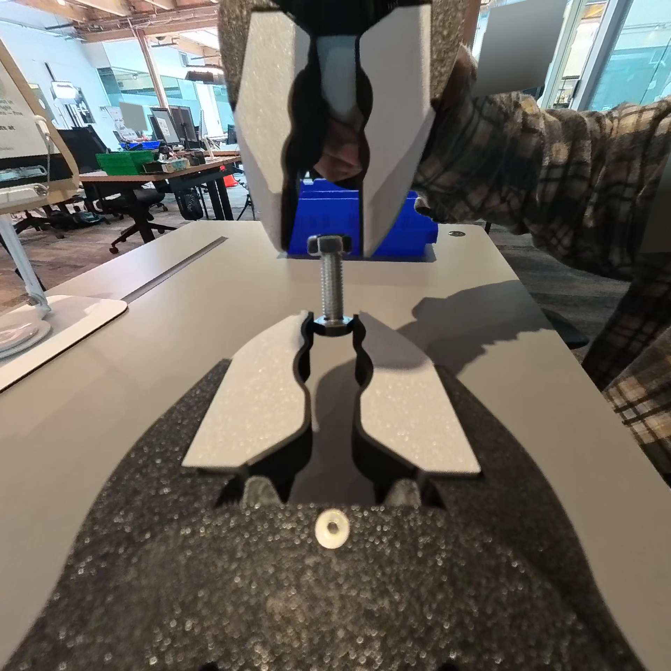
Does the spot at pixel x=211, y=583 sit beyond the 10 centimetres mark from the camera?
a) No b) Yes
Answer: a)
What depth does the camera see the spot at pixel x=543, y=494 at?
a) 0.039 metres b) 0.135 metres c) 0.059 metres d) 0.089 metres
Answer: c)
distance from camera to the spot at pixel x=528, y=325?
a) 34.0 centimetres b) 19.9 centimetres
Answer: a)
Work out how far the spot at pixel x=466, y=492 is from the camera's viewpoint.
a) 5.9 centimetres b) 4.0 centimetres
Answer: a)
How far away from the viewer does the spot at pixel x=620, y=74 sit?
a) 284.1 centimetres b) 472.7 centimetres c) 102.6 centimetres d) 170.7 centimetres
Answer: a)
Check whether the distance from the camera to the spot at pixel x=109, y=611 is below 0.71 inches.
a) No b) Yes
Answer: a)
